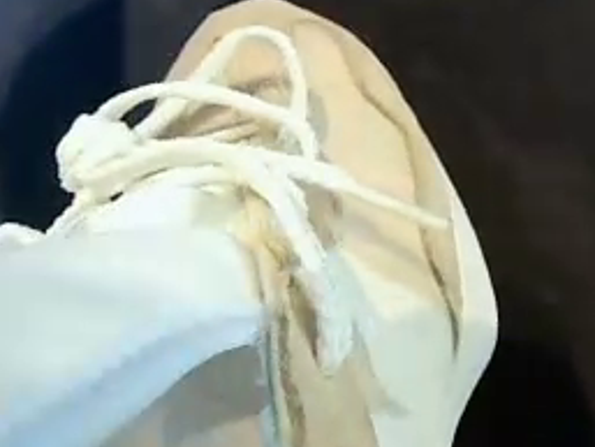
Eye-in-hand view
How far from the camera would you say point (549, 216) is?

Somewhere near 16.0 cm.

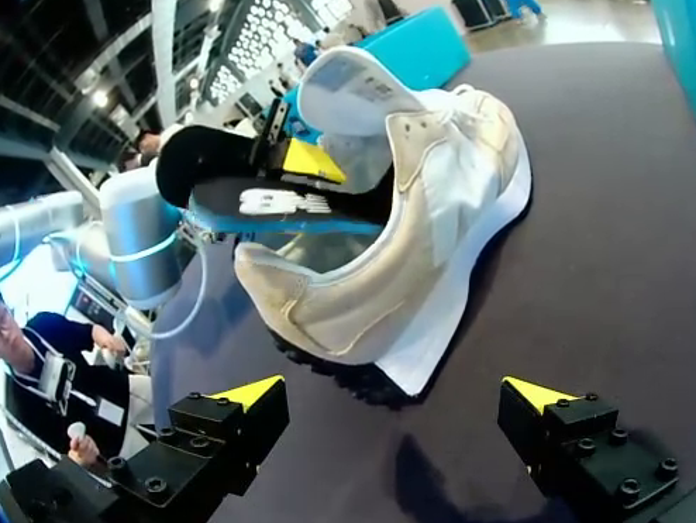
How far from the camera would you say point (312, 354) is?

Somewhere near 14.7 cm.

